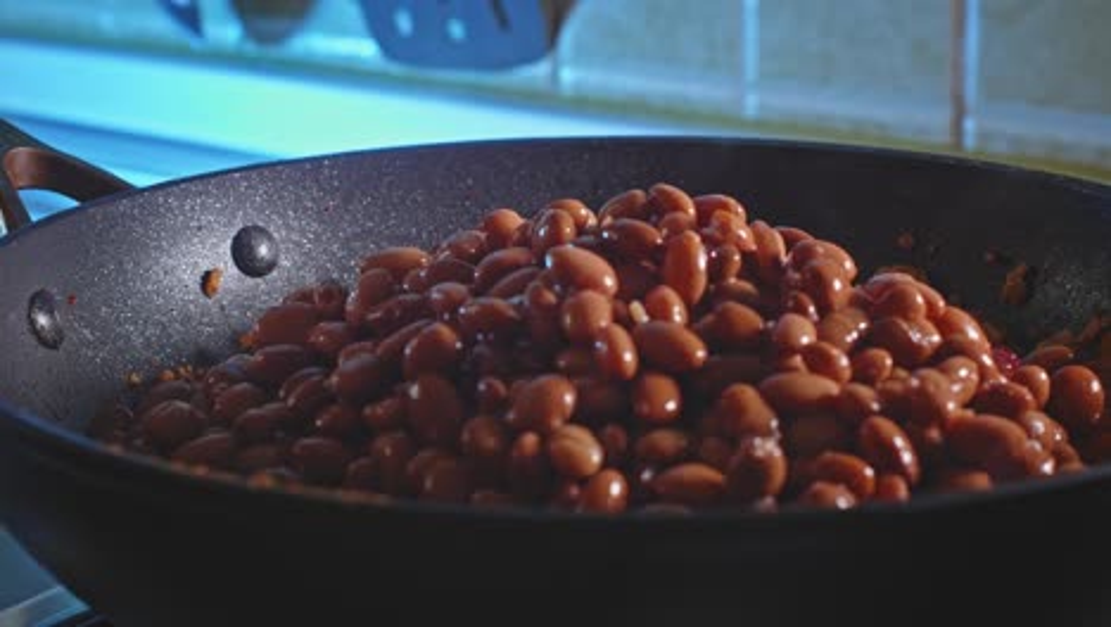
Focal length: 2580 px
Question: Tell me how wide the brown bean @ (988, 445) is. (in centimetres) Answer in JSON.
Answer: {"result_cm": 0.9}

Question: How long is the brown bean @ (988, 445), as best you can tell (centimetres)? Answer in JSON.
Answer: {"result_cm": 1.4}

